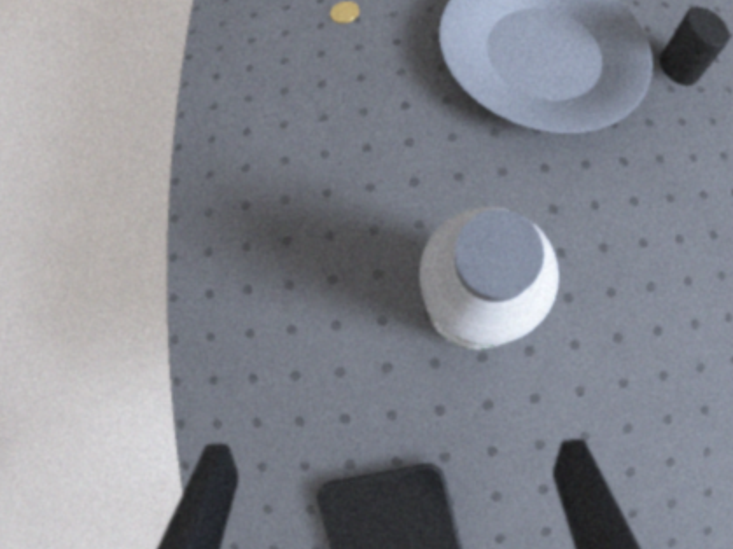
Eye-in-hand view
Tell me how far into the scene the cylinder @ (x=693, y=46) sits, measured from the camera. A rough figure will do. 9 inches
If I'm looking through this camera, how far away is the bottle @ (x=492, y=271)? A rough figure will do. 6 inches
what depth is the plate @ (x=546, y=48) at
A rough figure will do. 11 inches
